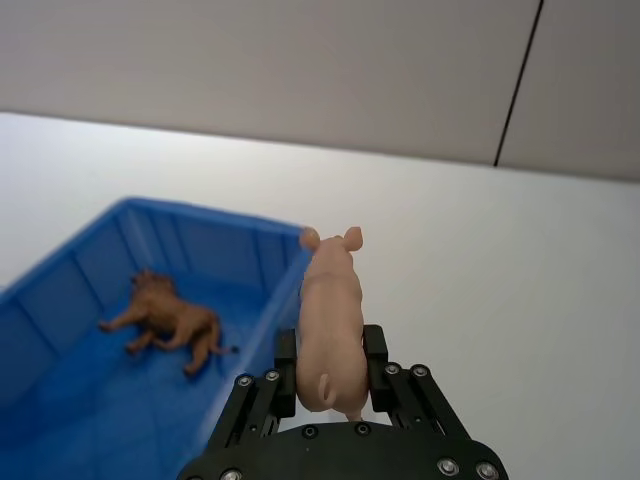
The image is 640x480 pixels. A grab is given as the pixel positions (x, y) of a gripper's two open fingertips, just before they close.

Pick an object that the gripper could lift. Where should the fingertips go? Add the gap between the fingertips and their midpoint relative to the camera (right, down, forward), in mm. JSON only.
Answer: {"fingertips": [[143, 374], [199, 295]], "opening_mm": 77, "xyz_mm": [-111, 70, 302]}

